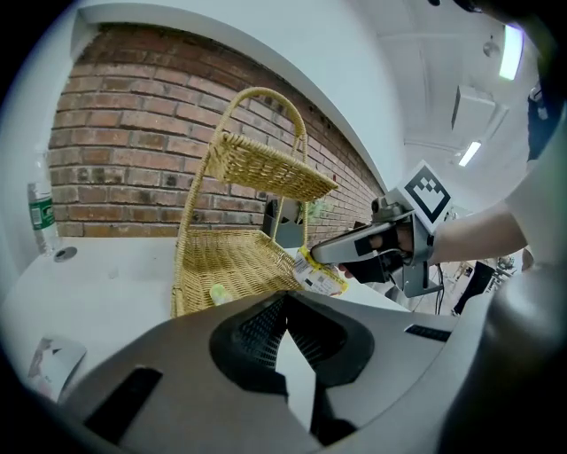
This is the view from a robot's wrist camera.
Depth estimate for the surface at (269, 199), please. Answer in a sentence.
It's 43.2 cm away.

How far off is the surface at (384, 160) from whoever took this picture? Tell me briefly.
Roughly 124.1 cm.

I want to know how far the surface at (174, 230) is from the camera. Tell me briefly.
Roughly 40.3 cm from the viewpoint.

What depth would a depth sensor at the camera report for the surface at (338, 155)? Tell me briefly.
88.0 cm, roughly.

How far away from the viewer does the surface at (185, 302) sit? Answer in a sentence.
That's 12.0 cm.

